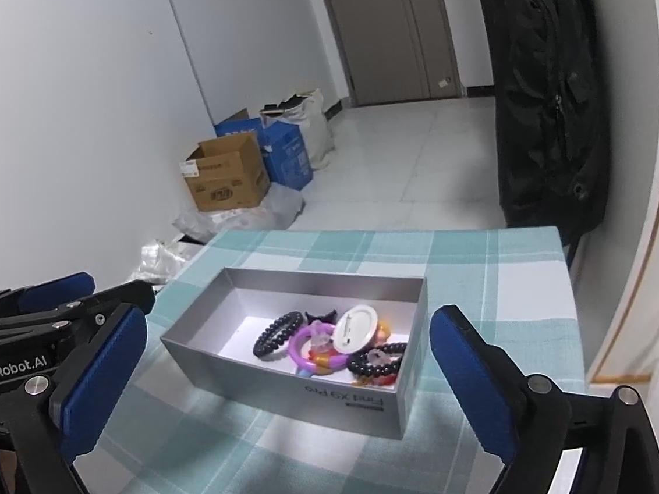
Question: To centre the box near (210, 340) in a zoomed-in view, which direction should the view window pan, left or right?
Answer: left

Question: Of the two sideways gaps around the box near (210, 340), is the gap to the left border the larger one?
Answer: no

